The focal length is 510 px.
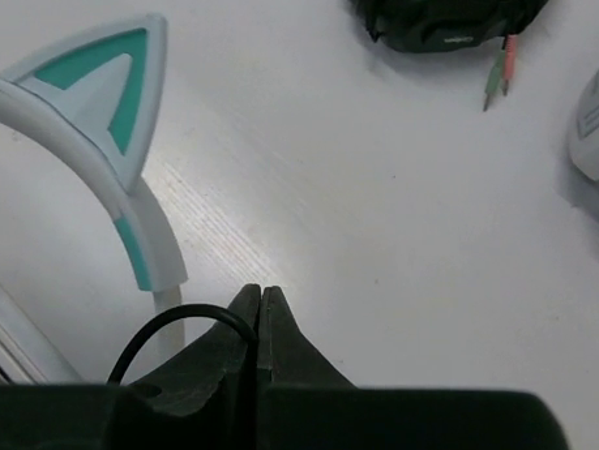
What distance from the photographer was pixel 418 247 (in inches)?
14.92

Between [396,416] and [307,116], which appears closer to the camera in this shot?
[396,416]

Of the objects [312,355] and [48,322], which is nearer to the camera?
[312,355]

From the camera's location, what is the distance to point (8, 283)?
368 millimetres

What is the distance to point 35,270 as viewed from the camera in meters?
0.37

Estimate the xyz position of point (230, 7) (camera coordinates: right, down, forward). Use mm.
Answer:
(-59, -184, 432)

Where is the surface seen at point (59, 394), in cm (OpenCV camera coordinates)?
(-1.6, 1.1, 3.3)

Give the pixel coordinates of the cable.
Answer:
[155,329]

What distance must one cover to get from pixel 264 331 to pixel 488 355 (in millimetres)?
299

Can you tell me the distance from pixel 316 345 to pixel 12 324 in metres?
0.22

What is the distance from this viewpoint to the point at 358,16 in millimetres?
391

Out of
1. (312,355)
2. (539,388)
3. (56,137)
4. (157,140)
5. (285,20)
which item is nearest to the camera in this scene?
(312,355)

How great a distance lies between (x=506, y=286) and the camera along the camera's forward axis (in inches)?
14.66

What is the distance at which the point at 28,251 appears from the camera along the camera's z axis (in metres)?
0.38

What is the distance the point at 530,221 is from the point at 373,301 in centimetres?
13.3

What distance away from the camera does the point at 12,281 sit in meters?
0.37

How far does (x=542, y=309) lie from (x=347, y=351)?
0.14 meters

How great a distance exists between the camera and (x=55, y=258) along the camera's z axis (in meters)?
0.37
